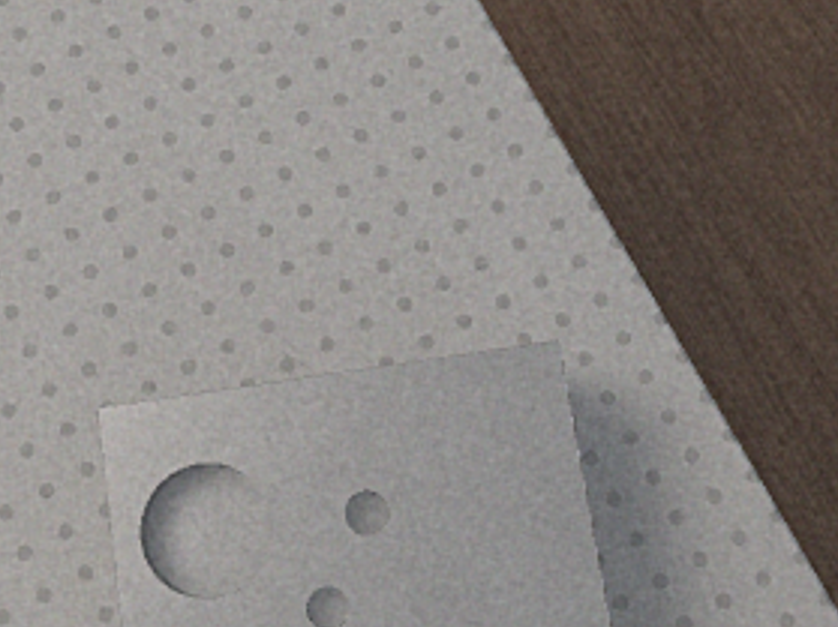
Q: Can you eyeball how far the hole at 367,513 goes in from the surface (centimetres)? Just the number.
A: 1.0
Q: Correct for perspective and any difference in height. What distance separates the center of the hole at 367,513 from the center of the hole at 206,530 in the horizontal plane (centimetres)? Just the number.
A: 5.3
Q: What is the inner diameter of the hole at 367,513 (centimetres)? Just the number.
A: 1.5
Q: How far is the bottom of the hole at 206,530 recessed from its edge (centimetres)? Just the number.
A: 1.4
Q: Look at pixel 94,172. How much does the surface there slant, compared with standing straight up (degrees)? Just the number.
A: 90
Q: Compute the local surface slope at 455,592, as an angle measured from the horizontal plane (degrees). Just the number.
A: 0
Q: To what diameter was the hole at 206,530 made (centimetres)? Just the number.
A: 4.4
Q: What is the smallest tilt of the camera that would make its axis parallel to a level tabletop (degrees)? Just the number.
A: 80
